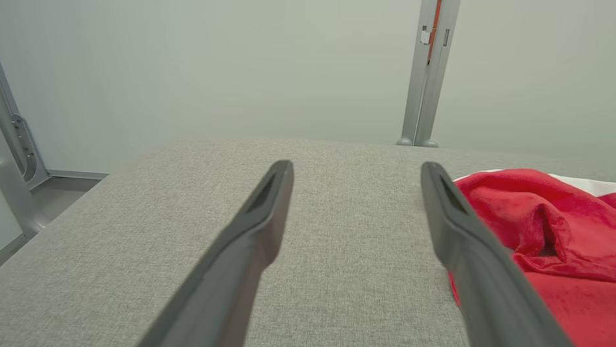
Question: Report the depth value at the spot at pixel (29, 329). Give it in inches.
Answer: 9.2

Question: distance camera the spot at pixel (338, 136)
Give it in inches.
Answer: 30.7

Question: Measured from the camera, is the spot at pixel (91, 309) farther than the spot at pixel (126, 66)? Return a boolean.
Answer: false

